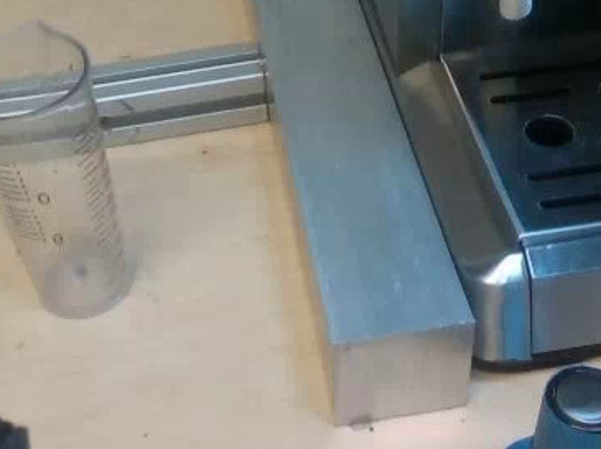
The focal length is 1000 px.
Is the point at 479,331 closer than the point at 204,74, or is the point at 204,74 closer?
the point at 479,331

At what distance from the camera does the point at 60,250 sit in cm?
39.3

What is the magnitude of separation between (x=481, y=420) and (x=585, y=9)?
0.188 m

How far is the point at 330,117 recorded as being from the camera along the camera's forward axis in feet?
1.382

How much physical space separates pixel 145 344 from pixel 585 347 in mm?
176

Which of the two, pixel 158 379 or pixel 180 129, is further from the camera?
pixel 180 129

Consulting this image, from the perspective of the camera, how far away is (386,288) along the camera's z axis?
1.162 feet

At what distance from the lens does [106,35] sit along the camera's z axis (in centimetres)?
58.0

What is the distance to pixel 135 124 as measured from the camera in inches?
19.78

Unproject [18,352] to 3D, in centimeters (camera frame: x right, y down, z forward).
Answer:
(-11.6, 5.3, 40.9)

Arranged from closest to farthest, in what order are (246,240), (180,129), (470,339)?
(470,339)
(246,240)
(180,129)

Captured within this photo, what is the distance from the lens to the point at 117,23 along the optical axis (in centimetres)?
58.8

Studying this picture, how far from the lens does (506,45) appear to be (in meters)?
0.444

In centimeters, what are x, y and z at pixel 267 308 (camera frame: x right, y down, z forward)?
(-1.4, 3.6, 42.0)

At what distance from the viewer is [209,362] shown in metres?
0.400

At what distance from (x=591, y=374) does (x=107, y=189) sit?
0.195m

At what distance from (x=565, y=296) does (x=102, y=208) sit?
17.9 centimetres

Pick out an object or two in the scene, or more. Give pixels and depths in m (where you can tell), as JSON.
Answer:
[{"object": "metal bar", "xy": [359, 208], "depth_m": 0.383}, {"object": "espresso machine", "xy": [565, 275], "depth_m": 0.355}, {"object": "desk", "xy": [188, 388], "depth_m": 0.391}, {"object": "measuring glass", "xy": [46, 185]}, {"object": "aluminium rail", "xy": [175, 91], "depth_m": 0.496}]
